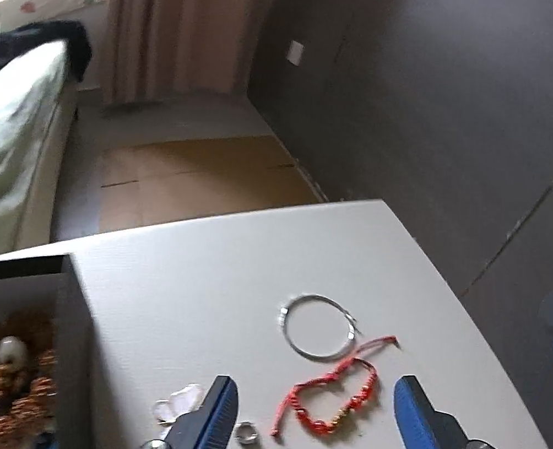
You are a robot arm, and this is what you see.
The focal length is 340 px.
(1) Am I right that the spot at pixel column 149, row 418 is closer to the camera than the spot at pixel column 438, row 122, or not? True or false?
Solution: true
(2) What's the distance to the black box from the camera position (mm)?
Solution: ~139mm
